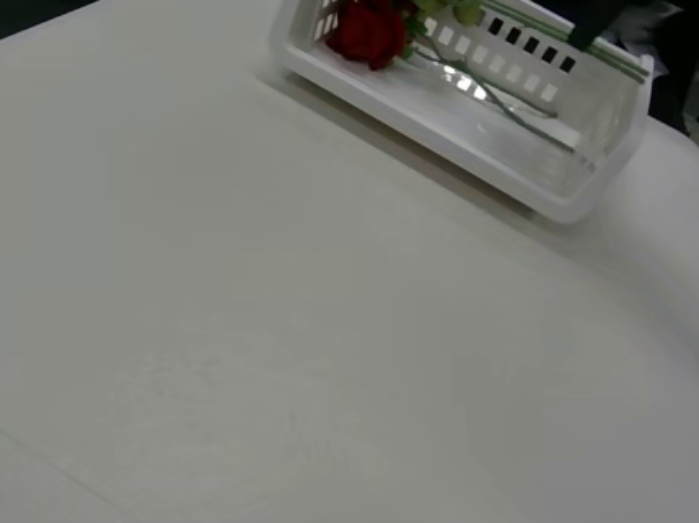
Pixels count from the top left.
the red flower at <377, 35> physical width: 7.8 cm.
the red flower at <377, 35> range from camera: 69.7 cm.
